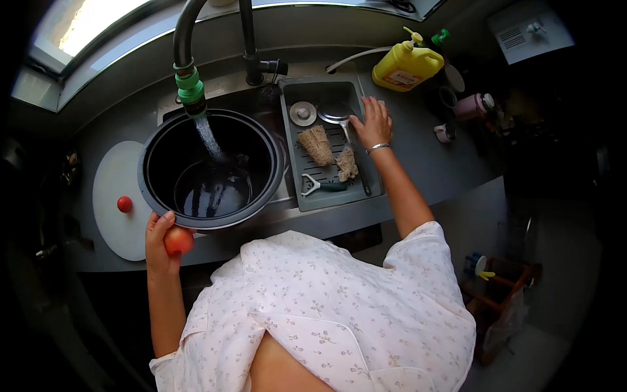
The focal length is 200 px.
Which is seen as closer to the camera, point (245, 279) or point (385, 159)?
point (245, 279)

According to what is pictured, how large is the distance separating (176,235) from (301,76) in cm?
53.4

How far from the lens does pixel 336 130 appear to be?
62.6cm

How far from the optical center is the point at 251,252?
12.81 inches

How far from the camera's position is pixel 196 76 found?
212 millimetres

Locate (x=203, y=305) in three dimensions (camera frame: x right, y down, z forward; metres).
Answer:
(-0.139, 0.154, 0.221)

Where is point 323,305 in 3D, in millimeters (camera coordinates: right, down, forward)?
(20, 120, 190)

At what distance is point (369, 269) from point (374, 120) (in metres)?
0.329

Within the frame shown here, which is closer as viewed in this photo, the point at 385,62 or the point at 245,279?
the point at 245,279

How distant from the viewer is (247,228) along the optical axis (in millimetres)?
581

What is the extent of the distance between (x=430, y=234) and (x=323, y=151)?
1.253 feet

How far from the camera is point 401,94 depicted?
1.968 feet

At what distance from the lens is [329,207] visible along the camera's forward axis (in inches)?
21.87

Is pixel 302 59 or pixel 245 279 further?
pixel 302 59

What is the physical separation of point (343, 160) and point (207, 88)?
1.573 ft

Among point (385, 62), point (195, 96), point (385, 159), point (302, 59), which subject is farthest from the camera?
point (302, 59)

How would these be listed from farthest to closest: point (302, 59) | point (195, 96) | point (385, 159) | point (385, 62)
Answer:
point (302, 59), point (385, 62), point (385, 159), point (195, 96)

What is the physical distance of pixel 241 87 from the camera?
19.73 inches

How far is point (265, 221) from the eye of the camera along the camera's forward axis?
0.612m

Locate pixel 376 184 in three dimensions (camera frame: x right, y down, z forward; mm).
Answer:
(213, -25, 573)

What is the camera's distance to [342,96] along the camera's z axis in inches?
27.13

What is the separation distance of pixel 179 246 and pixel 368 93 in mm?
654

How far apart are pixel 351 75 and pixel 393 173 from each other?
0.374m
